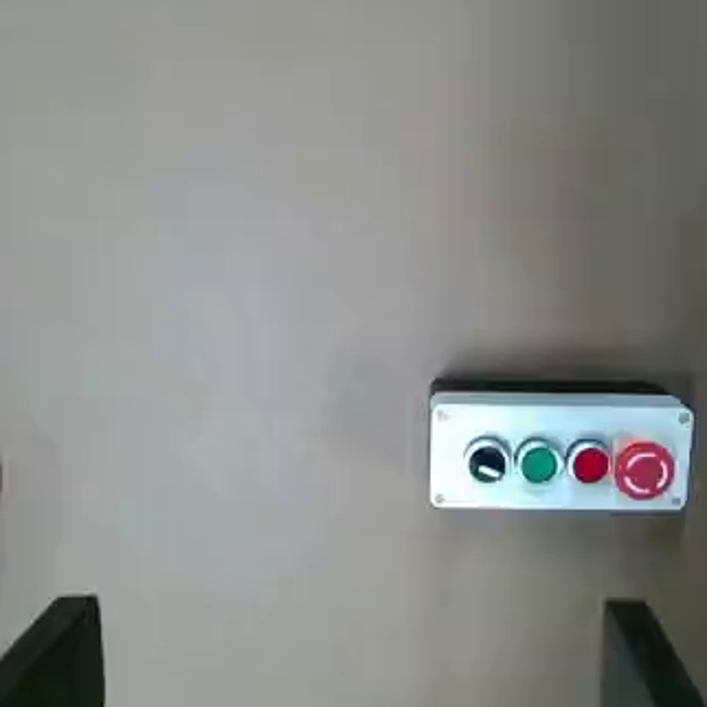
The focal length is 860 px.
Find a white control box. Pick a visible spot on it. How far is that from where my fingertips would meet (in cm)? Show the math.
Where the fingertips would meet: at (358, 613), depth ≈ 15.6 cm
White control box: at (514, 451), depth ≈ 55.5 cm
Ahead = object depth − fingertip depth = 55.5 − 15.6 = 39.9 cm
Right of the fingertips ≈ 8.1 cm
Down from the fingertips ≈ 2.4 cm
Distance = √(ahead² + right² + down²) = √(39.9² + 8.1² + 2.4²) = 40.8 cm
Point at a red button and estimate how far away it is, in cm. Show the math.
Position in the image: (646, 466)
Edge pixels: (615, 470), (675, 470)
Span in the image = 675 − 615 = 60 px
Physical span ≈ 3.8 cm
Distance = focal length × physical span ÷ span in the image = 860 × 3.8 ÷ 60 = 54.5 cm
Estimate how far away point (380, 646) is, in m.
0.660
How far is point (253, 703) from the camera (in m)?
0.671
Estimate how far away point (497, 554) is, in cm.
64.5
